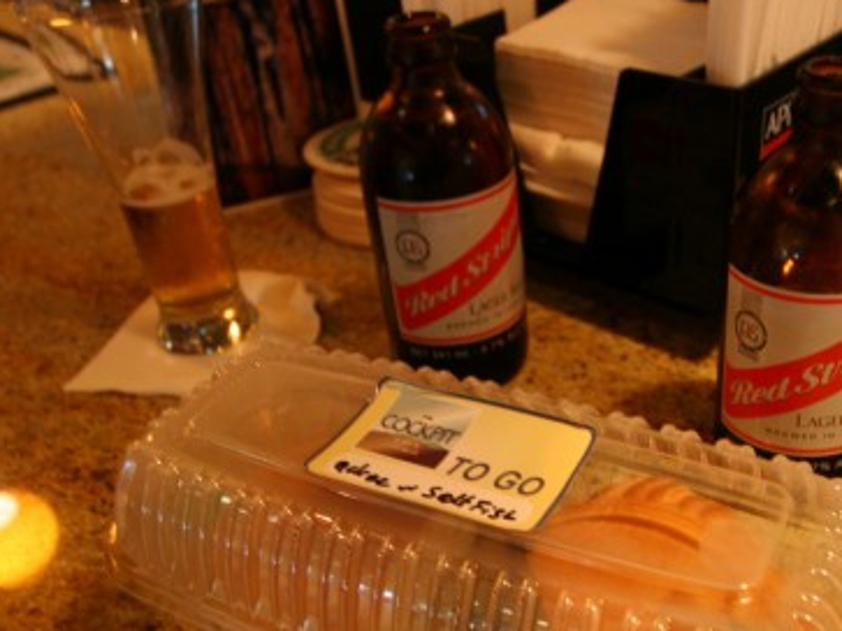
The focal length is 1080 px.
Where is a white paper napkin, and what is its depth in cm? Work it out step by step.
Pixel: (189, 372)
Edges: (63, 388), (314, 298)
Apparent span = sqrt((314 - 63)^2 + (388 - 298)^2) = 267 px
Real span: about 13.8 cm
Depth = focal length * real span / apparent span = 1080 * 13.8 / 267 = 55.8 cm
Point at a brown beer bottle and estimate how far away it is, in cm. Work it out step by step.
Pixel: (817, 284)
Edges: (803, 460), (836, 56)
Apparent span = sqrt((836 - 803)^2 + (460 - 56)^2) = 405 px
Real span: about 14.8 cm
Depth = focal length * real span / apparent span = 1080 * 14.8 / 405 = 39.5 cm
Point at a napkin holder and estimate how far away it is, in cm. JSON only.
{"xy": [673, 165], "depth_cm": 50.1}
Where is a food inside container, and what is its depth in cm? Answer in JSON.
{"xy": [525, 581], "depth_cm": 34.2}
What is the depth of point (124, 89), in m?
0.527
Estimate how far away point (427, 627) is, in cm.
35.1
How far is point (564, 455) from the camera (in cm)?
36.0
